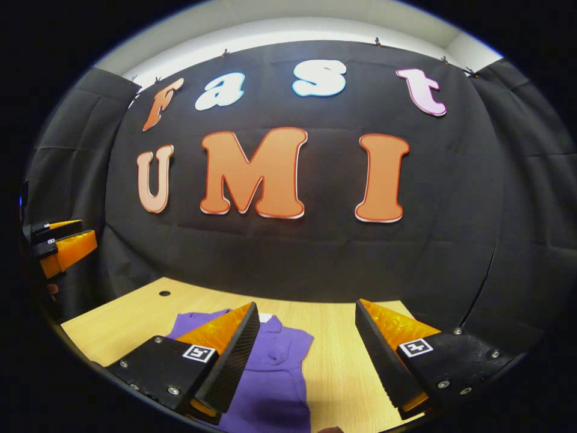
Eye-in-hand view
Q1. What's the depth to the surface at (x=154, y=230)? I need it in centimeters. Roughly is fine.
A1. about 71 centimeters

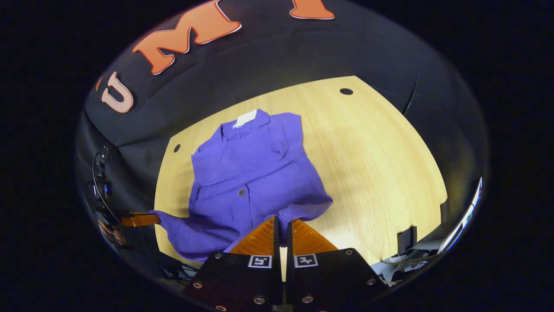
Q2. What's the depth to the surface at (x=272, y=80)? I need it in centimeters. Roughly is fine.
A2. about 50 centimeters

